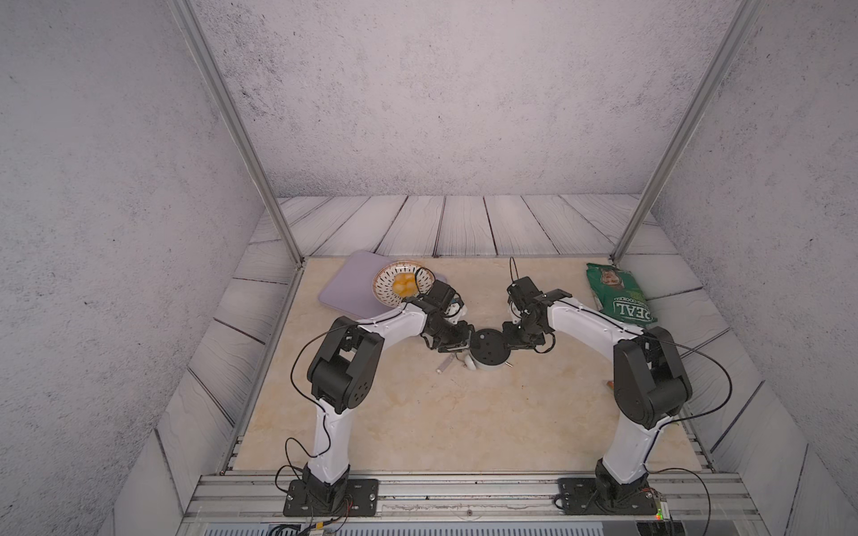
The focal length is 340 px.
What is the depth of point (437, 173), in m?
1.024
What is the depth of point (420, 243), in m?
1.228
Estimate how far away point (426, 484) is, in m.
0.778
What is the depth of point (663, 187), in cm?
101.9
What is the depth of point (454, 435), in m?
0.838
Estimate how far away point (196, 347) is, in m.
0.752
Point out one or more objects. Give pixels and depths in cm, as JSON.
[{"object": "green snack bag", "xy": [620, 296], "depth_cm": 106.0}]
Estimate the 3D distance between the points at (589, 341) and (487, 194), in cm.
62.7
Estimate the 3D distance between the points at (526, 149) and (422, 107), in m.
0.313
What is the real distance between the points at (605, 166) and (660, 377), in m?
0.708
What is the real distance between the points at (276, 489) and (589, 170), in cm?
115.6
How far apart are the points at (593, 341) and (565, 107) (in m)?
0.636
